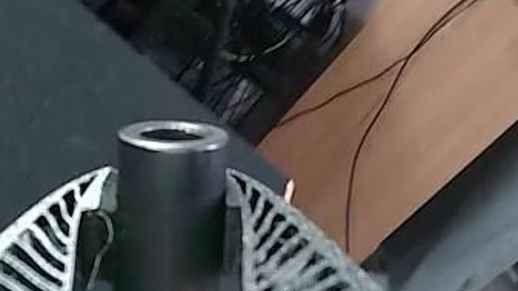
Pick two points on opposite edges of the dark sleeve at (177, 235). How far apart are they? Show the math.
Actual size ≈ 2.0 cm
Edge pixels: (114, 233), (223, 237)
Apparent size = √((223 − 114)² + (237 − 233)²) = 109 px
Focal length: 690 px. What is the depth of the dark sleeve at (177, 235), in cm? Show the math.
Depth = focal length × actual size / apparent size = 690 × 2.0 / 109 = 12.7 cm
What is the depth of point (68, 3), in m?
0.396
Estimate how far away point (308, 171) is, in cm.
119.9
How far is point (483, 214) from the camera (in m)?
1.189
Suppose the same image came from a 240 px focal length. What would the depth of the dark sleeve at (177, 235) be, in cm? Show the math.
Depth = focal length × actual size / apparent size = 240 × 2.0 / 109 = 4.4 cm
